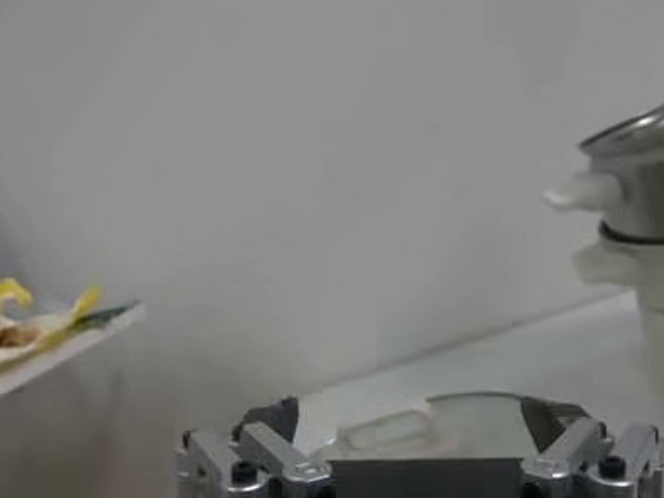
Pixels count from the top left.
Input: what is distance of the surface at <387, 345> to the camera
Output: approximately 31.0 in
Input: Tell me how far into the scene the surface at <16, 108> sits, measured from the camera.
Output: approximately 33.5 in
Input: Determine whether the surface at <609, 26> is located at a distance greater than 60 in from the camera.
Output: no
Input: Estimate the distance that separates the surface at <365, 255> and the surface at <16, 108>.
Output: approximately 21.6 in
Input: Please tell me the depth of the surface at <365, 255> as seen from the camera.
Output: approximately 30.4 in
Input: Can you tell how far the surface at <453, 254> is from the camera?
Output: approximately 29.4 in
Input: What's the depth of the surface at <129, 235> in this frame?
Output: approximately 33.4 in
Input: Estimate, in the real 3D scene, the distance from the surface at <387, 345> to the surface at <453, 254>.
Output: approximately 6.3 in
